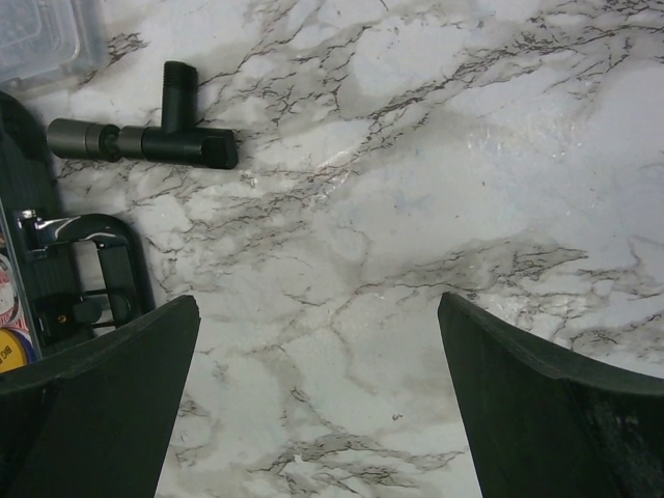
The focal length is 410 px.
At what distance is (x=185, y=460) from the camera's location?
321 millimetres

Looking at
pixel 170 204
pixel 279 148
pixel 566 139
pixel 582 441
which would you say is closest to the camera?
pixel 582 441

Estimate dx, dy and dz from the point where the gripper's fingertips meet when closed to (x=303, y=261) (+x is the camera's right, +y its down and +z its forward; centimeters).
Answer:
(-1.5, -1.3, 12.1)

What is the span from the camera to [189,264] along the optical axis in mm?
291

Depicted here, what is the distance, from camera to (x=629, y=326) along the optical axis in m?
0.23

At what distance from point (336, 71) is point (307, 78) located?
0.74 inches

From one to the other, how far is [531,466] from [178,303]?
10.9cm

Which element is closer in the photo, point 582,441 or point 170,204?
point 582,441

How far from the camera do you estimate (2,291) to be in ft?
0.96

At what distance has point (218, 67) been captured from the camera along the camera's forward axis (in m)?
0.26

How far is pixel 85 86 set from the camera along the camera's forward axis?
288 mm

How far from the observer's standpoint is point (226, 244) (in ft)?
0.92

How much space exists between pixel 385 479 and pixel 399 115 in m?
0.24

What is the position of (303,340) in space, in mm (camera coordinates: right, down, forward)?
(-21, 61, 279)

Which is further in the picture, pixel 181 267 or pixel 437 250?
pixel 181 267

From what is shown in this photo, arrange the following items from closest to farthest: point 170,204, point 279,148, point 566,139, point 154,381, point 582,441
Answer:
point 582,441, point 154,381, point 566,139, point 279,148, point 170,204

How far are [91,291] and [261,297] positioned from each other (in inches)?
4.78

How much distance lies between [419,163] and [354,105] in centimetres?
5.3

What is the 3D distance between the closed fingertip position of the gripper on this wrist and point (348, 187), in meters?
0.12

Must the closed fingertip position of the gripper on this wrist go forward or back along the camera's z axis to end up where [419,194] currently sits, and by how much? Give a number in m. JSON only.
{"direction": "forward", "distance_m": 0.097}

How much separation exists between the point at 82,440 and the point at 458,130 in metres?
0.23

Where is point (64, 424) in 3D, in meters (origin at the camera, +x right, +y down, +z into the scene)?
(-0.051, 0.033, 0.076)

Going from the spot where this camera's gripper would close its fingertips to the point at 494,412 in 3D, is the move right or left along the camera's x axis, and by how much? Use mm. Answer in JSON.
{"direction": "right", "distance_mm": 46}

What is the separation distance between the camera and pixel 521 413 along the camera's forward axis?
0.283ft

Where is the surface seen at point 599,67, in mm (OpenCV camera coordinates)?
(141, -97, 214)

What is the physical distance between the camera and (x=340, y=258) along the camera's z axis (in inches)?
10.40
